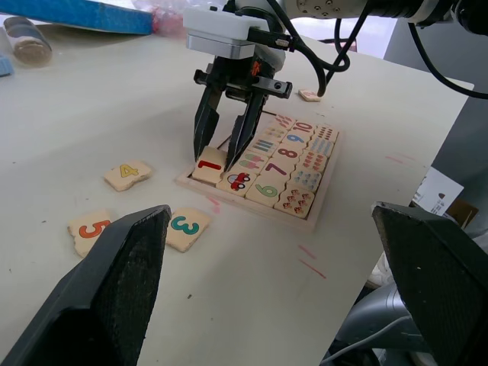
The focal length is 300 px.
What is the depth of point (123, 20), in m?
0.551
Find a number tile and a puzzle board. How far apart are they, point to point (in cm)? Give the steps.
Number tile: pixel (124, 175), depth ~ 26.2 cm
Puzzle board: pixel (306, 224), depth ~ 24.4 cm
Difference in the image plane ~ 16.0 cm
Depth difference = 26.2 - 24.4 = 1.8 cm
Total distance = sqrt(difference in the image plane**2 + depth difference**2) = sqrt(16.0**2 + 1.8**2) = 16.1 cm
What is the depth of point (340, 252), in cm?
22.6
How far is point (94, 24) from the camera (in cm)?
51.1
